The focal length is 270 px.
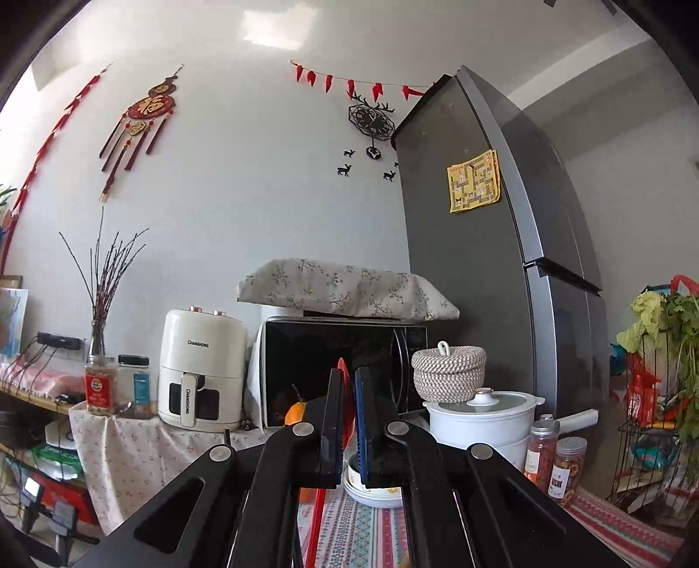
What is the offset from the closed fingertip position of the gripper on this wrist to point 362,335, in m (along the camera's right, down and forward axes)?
(0.027, 0.033, 0.537)

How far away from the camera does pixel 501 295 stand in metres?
0.70

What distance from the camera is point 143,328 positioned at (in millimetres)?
687

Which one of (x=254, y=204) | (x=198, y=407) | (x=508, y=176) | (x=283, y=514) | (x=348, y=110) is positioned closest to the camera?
(x=283, y=514)

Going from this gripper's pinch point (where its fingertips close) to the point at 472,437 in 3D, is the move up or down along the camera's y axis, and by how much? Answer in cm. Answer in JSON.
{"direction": "down", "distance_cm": 18.4}

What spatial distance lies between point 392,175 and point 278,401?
1.19 metres

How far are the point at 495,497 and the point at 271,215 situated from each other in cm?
104.5

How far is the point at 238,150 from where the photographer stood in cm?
93.7

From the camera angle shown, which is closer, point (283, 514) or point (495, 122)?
point (283, 514)

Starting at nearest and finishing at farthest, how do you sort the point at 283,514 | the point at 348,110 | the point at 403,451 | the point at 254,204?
1. the point at 283,514
2. the point at 403,451
3. the point at 254,204
4. the point at 348,110

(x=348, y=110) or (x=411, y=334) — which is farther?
(x=348, y=110)

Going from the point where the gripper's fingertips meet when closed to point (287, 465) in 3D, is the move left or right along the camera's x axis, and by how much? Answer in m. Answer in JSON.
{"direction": "left", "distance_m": 0.018}

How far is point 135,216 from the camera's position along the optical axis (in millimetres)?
718

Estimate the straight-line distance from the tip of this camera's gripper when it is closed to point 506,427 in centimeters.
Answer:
38.9

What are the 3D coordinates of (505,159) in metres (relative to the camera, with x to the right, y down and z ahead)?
(0.491, -0.472, 0.661)

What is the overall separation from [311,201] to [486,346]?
2.783ft

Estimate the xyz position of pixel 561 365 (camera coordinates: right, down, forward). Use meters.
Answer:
(0.547, 0.150, 0.532)

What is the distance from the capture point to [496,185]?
0.70 m

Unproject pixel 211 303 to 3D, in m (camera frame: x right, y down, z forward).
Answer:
(-0.463, -0.015, 0.809)

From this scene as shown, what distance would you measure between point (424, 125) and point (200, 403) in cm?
138.5

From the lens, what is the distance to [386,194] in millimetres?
1204

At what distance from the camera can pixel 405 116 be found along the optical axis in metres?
1.36

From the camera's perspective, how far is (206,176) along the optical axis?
866 millimetres

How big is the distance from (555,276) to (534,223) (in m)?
0.16

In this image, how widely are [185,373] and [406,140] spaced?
4.539 feet

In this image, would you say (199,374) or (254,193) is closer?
(199,374)

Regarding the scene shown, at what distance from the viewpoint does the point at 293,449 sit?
68 mm
